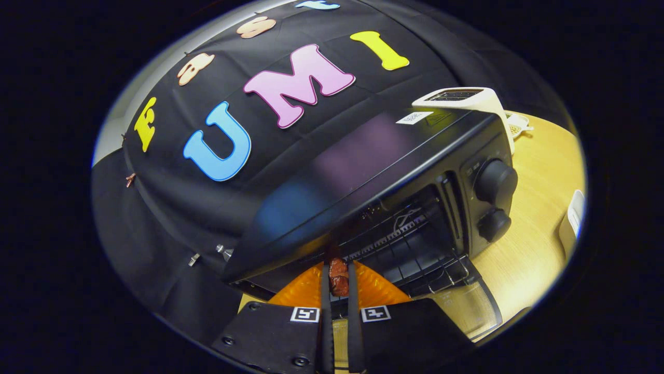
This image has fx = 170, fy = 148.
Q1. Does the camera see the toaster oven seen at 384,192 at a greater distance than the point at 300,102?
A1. no

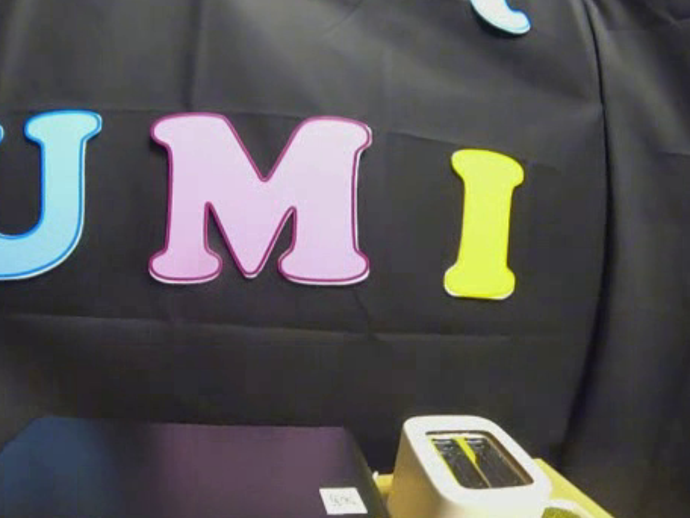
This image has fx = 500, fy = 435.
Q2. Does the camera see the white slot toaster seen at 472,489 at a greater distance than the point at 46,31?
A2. no

